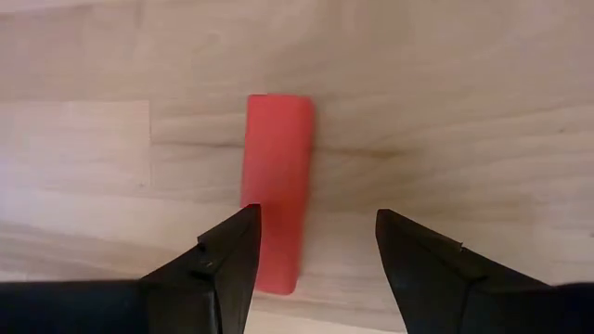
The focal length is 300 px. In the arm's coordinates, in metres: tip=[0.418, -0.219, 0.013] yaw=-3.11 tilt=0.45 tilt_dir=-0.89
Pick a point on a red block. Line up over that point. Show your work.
Red block: at (279, 131)
Where the gripper would land: (334, 216)
Offset right in the picture: about -0.017 m
Offset up in the picture: about 0.034 m
Picture right, in the arm's axes = (cos(yaw), sin(yaw)) = (cos(-3.11), sin(-3.11)) = (-1.000, -0.032)
Picture up, in the arm's axes = (-sin(yaw), cos(yaw)) = (0.032, -1.000)
Move = offset right * picture right + offset up * picture up = -0.017 * (-1.000, -0.032) + 0.034 * (0.032, -1.000) = (0.018, -0.033) m
New position = tip + move = (0.418, -0.219) + (0.018, -0.033) = (0.436, -0.252) m
Distance to move = sqrt(0.018^2 + (-0.033)^2) = 0.038 m
Lined up already (within 0.02 m)? 0.038 >= 0.02, so no
